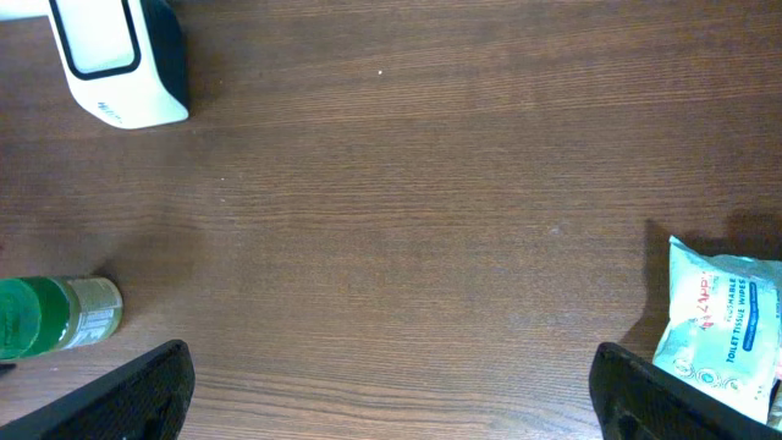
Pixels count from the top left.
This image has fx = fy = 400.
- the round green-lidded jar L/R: Left.
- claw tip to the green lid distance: 37.1 centimetres.
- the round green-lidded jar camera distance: 32.9 centimetres.
